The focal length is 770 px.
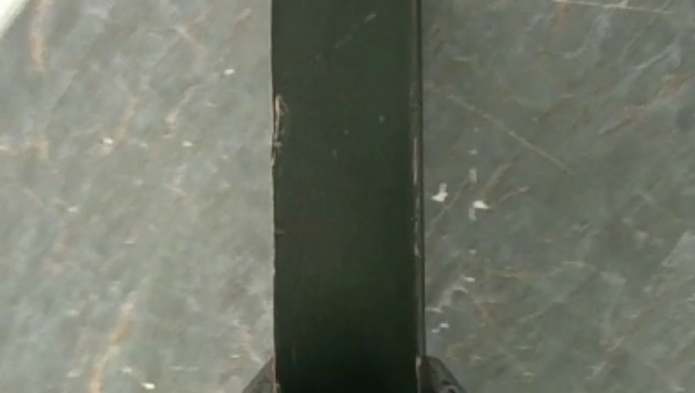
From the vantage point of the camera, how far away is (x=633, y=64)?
1.300 ft

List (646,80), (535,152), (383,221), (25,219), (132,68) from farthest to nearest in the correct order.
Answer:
(25,219) → (132,68) → (535,152) → (646,80) → (383,221)

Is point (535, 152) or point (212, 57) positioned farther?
point (212, 57)

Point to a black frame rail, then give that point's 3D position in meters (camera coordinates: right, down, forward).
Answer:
[347, 201], at (0.000, 0.001, 0.110)

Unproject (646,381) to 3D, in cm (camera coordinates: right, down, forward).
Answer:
(15.4, 9.5, 38.3)

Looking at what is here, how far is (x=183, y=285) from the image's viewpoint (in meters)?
0.544

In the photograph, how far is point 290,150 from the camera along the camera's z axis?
0.369 feet

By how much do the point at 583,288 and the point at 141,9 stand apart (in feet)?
1.224

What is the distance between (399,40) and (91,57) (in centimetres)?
53.6

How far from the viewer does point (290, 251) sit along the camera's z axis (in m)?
0.112

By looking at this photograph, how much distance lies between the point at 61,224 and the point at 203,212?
147mm

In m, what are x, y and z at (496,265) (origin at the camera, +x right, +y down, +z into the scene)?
(0.084, 0.039, 0.427)

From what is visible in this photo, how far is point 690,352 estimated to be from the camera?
37.3 centimetres

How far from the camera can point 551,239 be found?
16.24 inches

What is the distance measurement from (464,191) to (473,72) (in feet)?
0.220

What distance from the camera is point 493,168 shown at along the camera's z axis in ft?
1.416

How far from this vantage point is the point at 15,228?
641 millimetres

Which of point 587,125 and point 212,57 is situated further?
point 212,57
